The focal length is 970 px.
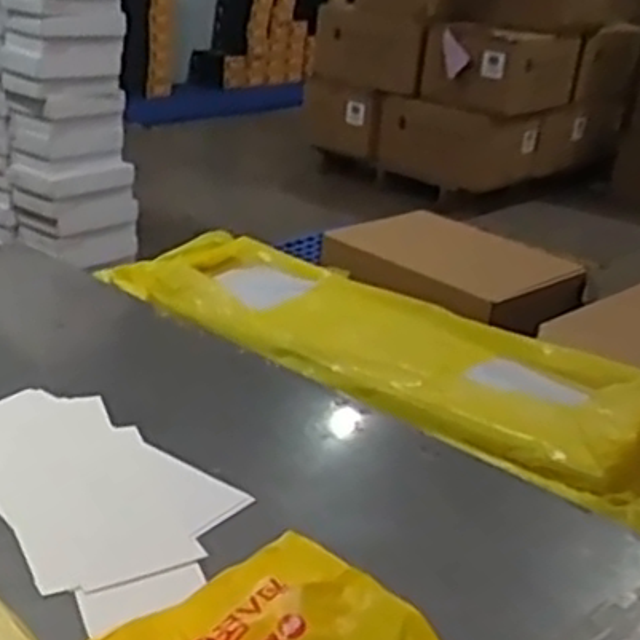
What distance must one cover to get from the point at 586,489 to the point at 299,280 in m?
0.626

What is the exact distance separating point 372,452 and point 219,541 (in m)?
0.272

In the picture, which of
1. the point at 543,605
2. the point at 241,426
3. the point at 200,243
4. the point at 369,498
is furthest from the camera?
the point at 200,243

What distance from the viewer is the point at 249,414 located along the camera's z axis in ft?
3.914

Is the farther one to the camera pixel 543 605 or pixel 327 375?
pixel 327 375

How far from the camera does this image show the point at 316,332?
1.389 metres

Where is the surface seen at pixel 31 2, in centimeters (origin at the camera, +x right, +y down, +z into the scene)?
(-80.3, -88.1, 270.8)

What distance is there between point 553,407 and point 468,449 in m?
0.109

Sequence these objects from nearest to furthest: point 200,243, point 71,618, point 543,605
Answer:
1. point 71,618
2. point 543,605
3. point 200,243

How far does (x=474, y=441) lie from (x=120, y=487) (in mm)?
415

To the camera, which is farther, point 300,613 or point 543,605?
point 543,605

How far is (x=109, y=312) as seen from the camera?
135.0cm

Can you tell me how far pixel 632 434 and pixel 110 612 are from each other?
611 mm

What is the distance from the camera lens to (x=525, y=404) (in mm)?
1141

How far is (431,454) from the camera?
110.8cm

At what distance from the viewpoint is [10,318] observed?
1356 mm

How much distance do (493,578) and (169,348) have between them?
21.92 inches

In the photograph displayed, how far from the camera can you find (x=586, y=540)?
0.997 meters

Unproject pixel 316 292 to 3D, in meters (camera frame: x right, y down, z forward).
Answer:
(-0.005, -0.037, 1.365)

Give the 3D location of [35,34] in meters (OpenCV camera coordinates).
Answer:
(-0.791, -0.793, 2.707)

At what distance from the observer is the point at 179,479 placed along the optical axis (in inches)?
39.56

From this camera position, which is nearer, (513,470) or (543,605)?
(543,605)

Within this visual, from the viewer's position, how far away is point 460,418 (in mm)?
1161
